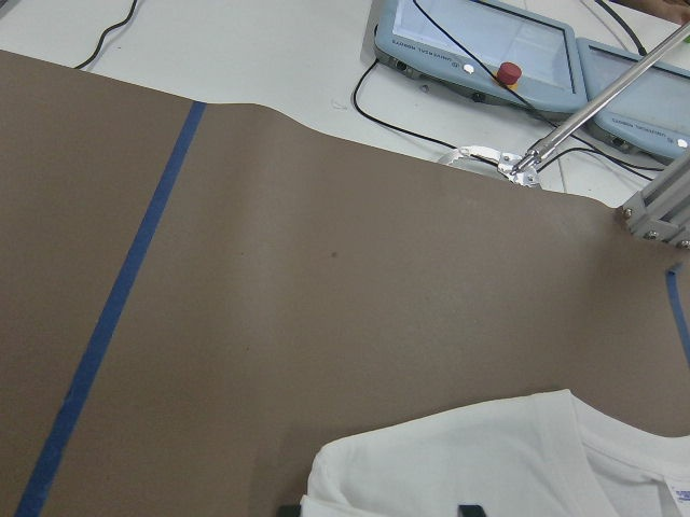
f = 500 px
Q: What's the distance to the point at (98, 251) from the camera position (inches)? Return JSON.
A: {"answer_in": 11.8}
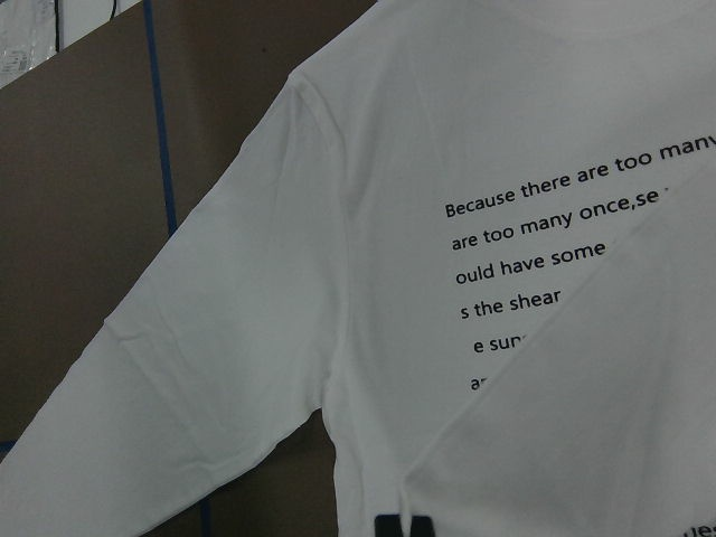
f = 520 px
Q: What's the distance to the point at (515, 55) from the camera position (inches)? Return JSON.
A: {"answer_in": 13.3}
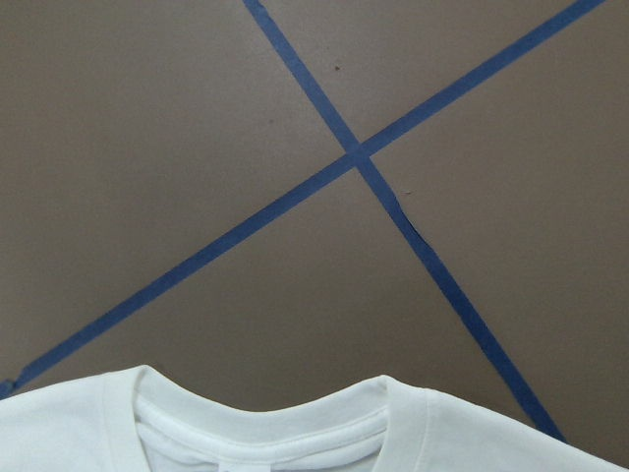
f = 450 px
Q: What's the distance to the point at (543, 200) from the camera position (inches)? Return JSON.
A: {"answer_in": 10.3}
